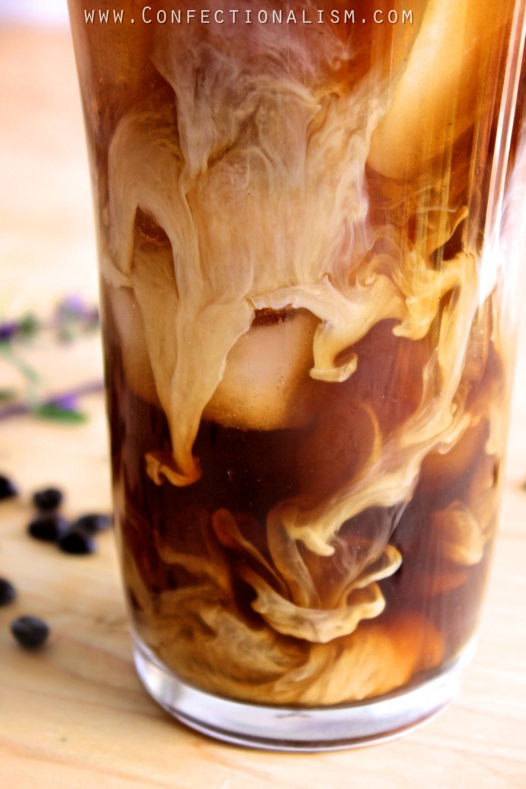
### Estimate depth: the glass base at <299, 720>. I need it in inches.
Roughly 9.3 inches.

### How far from the camera would you say the ice cube at <268, 376> is? I need it in inches.
Roughly 8.5 inches from the viewpoint.

### how far away is the spot at <349, 61> from the camera in this shot
I need it in inches.
About 7.8 inches.

### Tell me the distance from the viewpoint to the spot at <219, 365>. I need it in inches.
The spot at <219, 365> sits about 8.6 inches away.

### What's the camera's distance to the spot at <388, 318>? I need it in inches.
The camera is 8.4 inches from the spot at <388, 318>.

### Is the spot at <519, 109> less than 20 inches away from where the picture was taken? (yes/no)
Yes

### Kindly provide the distance between the glass base at <299, 720> and the ice cube at <268, 376>. I need it in inches.
Close to 2.4 inches.

